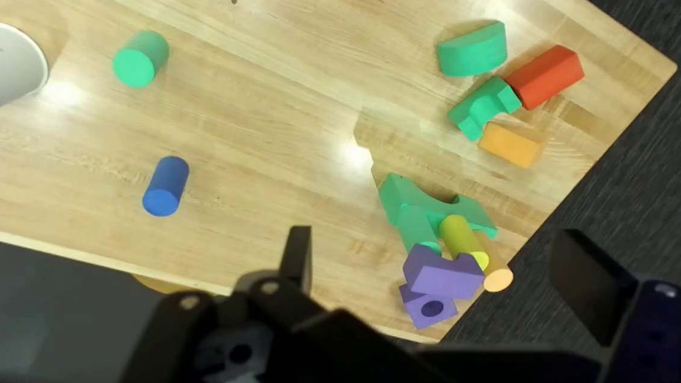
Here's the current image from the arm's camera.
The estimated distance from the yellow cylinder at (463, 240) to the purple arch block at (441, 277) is 8.0 centimeters.
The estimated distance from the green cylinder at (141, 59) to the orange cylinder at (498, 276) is 45.1 centimeters.
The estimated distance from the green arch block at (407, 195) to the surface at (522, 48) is 22.8 centimeters.
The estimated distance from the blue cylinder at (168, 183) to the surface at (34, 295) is 180.6 centimeters.
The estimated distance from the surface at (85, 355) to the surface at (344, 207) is 207.6 centimeters.
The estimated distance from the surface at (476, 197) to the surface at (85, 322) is 199.6 centimeters.
